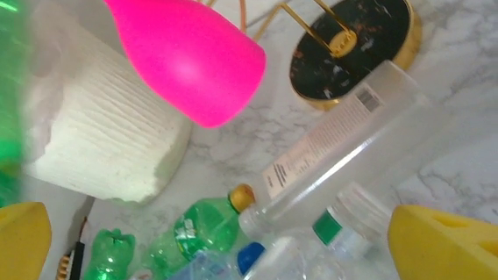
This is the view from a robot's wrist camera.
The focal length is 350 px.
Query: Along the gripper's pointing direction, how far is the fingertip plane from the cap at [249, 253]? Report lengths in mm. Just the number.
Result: 153
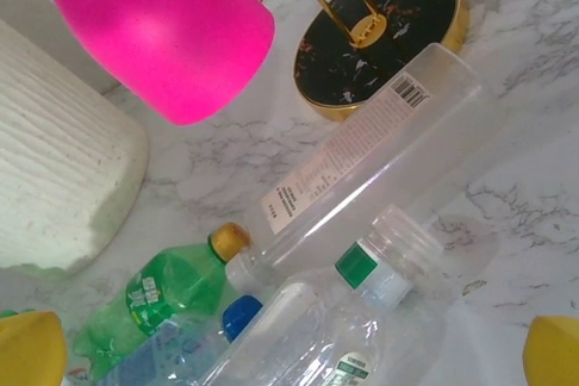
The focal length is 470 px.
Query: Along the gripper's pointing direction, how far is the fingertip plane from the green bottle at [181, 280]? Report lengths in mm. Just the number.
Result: 199
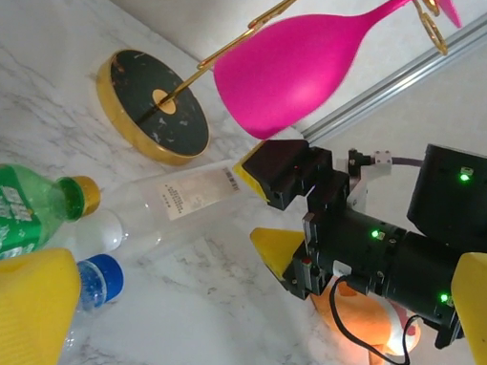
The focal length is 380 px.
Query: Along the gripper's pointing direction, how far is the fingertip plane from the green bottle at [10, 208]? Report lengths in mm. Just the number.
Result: 90
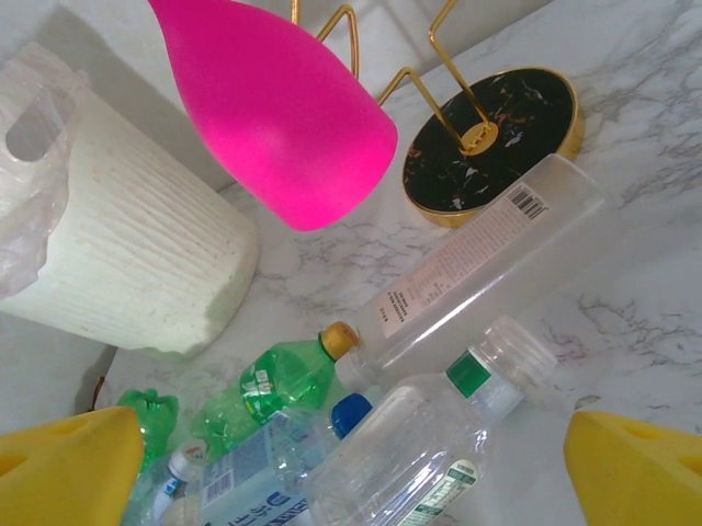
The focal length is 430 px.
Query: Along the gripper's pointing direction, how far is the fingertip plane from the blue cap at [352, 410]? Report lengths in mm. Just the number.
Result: 152
